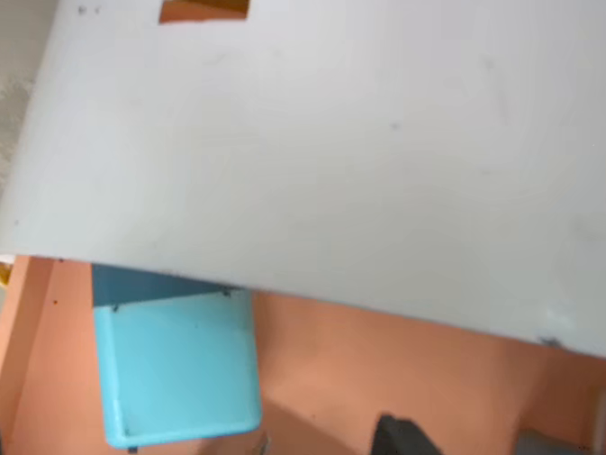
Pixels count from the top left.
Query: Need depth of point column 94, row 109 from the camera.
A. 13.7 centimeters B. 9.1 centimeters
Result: A.
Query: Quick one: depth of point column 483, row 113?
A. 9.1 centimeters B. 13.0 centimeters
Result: B.
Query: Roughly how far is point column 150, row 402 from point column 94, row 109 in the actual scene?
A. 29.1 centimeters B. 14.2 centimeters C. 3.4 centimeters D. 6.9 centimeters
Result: D.
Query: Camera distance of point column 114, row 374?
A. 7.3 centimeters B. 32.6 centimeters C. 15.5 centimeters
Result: C.
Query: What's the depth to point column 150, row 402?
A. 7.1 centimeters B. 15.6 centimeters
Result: B.
